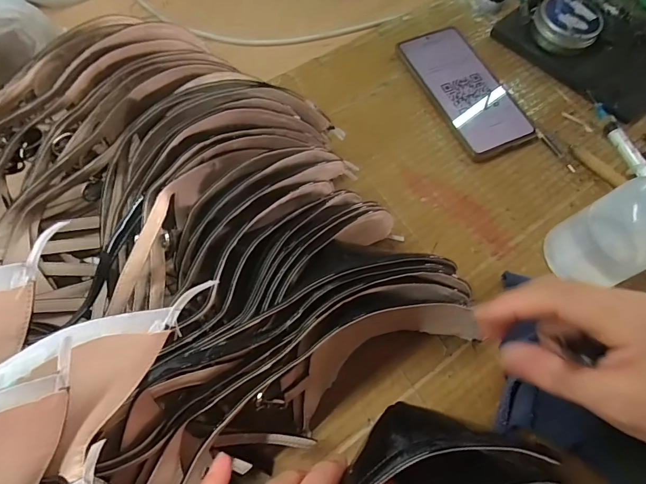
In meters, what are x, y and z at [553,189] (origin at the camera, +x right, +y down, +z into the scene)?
(0.223, -0.051, 0.369)

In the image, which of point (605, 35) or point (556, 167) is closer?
point (556, 167)

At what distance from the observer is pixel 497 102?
0.391 metres

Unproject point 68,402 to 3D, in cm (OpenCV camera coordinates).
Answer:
(-10.9, 6.9, 17.0)

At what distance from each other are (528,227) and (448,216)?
0.072m

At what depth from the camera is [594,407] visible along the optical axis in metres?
0.192

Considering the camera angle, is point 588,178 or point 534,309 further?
point 588,178

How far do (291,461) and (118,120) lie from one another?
0.281 metres

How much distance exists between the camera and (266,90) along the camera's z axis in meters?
0.278

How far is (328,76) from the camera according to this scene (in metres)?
0.416

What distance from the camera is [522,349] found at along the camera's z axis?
0.203 meters

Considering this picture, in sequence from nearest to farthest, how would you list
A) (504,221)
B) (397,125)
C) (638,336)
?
(638,336)
(504,221)
(397,125)

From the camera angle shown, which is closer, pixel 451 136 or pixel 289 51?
pixel 451 136

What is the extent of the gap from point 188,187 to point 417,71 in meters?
0.281

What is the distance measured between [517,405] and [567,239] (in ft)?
0.459

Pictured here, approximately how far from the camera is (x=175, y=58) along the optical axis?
32.9 centimetres

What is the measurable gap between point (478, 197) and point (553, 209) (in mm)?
70

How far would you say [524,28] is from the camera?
0.429m

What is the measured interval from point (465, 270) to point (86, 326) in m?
0.280

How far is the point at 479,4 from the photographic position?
460 millimetres

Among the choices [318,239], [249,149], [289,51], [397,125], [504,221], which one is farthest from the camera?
[289,51]

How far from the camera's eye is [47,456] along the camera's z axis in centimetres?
17.4

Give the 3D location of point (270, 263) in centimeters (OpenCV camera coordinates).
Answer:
(-3.2, 1.3, 23.9)
